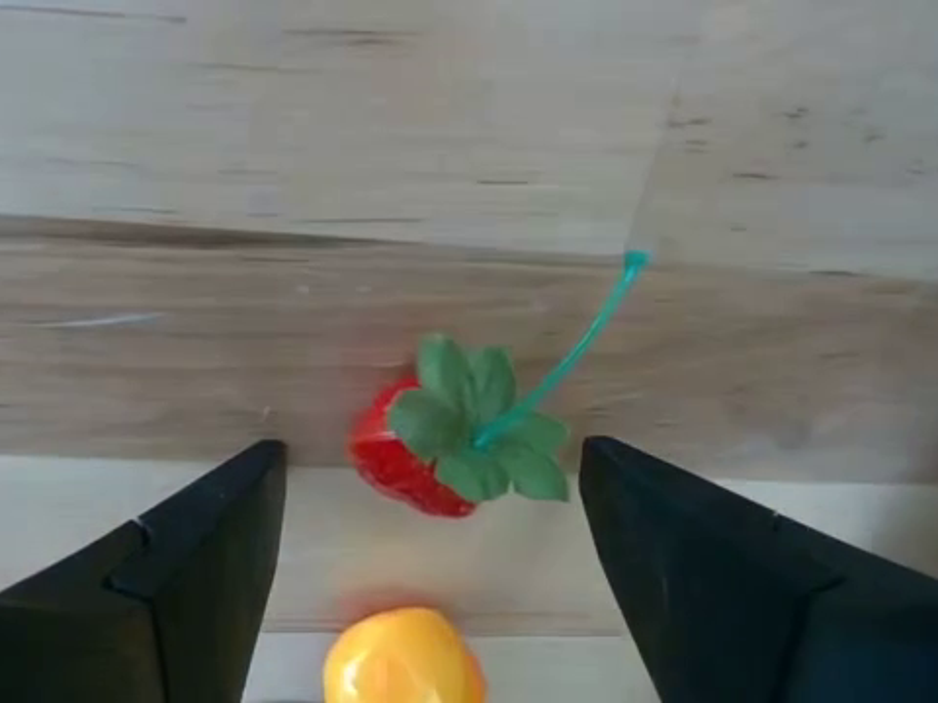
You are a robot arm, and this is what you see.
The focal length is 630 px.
the orange fruit at (399, 657) vertical alignment error from the tool axis, hand camera: 4.3 centimeters down.
the orange fruit at (399, 657) camera range: 12.2 centimeters.
the small red toy strawberry at (438, 465) z distance from camera: 9.4 centimeters.
end effector lateral offset to the orange fruit at (399, 657): 0.7 centimeters left.
